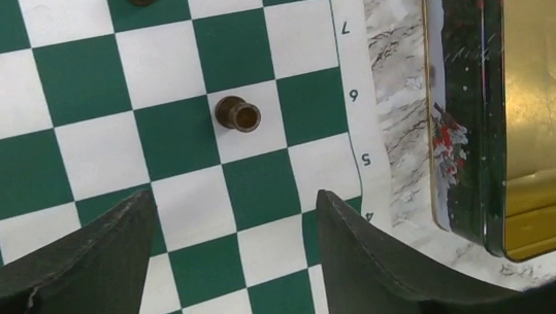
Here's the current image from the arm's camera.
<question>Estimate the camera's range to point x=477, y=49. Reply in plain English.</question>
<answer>From the viewpoint of this photo, point x=477, y=49 is 0.223 meters away.</answer>
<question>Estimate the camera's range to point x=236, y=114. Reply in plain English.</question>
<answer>Point x=236, y=114 lies at roughly 0.201 meters from the camera.</answer>
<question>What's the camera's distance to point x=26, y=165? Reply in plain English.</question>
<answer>The distance between the lens and point x=26, y=165 is 0.201 meters.</answer>
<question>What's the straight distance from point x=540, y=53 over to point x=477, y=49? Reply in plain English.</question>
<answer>The Euclidean distance from point x=540, y=53 to point x=477, y=49 measures 0.090 meters.</answer>
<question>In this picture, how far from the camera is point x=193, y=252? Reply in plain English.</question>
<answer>The scene depth at point x=193, y=252 is 0.235 meters.</answer>
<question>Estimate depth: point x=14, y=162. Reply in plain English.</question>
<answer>The scene depth at point x=14, y=162 is 0.199 meters.</answer>
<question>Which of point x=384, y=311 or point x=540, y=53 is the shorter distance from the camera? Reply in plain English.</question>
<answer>Comparing point x=384, y=311 with point x=540, y=53, the nearer to the camera is point x=384, y=311.</answer>
